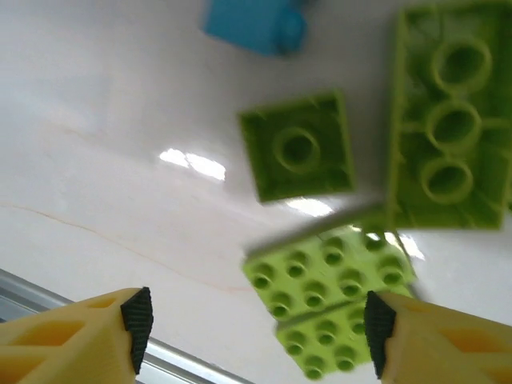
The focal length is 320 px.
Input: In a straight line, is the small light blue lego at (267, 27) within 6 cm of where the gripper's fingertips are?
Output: No.
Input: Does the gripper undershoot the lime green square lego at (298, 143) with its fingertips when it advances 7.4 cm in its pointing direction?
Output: No.
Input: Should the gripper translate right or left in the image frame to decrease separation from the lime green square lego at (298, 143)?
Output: Right.
